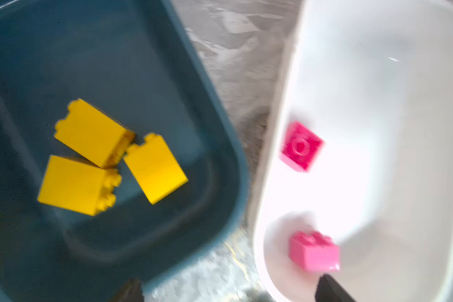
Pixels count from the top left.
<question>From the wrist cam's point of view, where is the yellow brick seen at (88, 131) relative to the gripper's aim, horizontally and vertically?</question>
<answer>Left: 9.9 cm and up: 2.4 cm</answer>
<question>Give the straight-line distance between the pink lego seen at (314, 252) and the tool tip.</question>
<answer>13.1 cm</answer>
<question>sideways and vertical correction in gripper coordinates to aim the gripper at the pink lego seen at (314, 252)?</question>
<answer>Right: 7.5 cm and down: 7.1 cm</answer>
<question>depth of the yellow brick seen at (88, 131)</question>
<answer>17.2 cm</answer>
